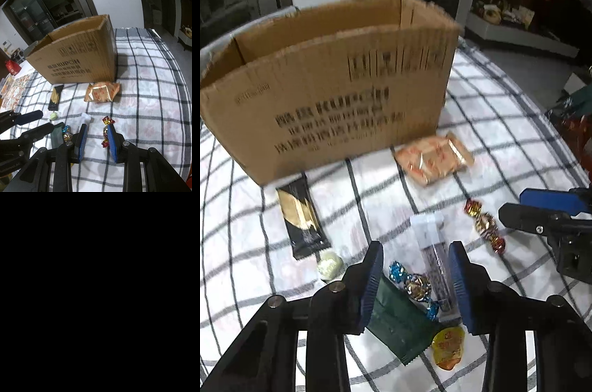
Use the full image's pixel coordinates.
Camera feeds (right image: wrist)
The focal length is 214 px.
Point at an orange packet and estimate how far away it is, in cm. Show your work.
Position in the image: (432, 159)
Edge pixels: (425, 137), (443, 178)
Size in pixels = sqrt((443 - 425)^2 + (178 - 137)^2) = 45 px
True size ≈ 4.7 cm
Depth = focal length * true size / size in pixels = 214 * 4.7 / 45 = 22.4 cm
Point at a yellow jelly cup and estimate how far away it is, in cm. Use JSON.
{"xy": [448, 346], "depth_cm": 15.0}
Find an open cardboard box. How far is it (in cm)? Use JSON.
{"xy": [335, 95], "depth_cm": 15.5}
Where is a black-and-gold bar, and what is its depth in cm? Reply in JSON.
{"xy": [301, 221], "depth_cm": 19.4}
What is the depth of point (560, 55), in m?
2.150
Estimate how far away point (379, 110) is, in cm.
19.1
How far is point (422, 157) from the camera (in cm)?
21.2
